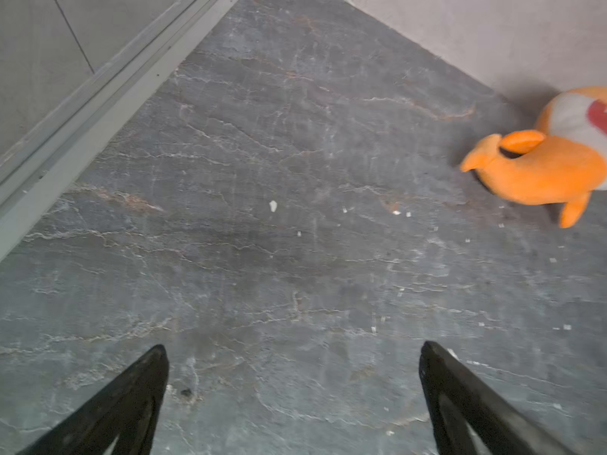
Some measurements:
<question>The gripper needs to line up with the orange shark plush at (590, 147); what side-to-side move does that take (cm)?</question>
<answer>Estimate: 31 cm to the right.</answer>
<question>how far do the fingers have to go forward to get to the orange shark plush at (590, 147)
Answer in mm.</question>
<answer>About 207 mm, forward only.</answer>
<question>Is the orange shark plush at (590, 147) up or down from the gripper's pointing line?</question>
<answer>It's up in the gripper's frame.</answer>
